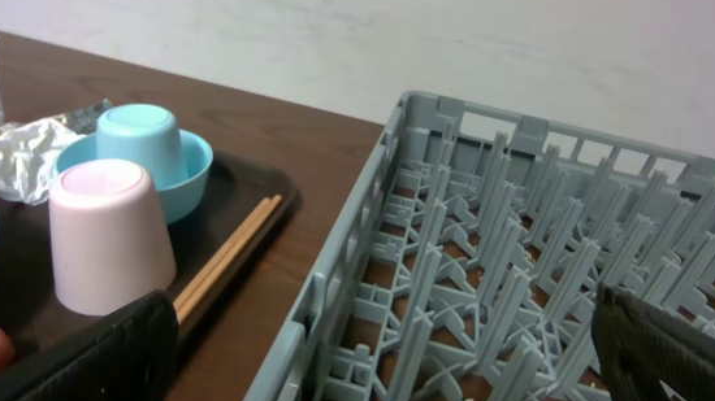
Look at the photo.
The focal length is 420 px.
Q1. Would the brown tray @ (x=17, y=305) sit on the right once the photo is rotated through 180 degrees?
A1. yes

Q2. Would a person facing the camera need to reach to their right to get the light blue bowl @ (x=181, y=195)?
A2. yes

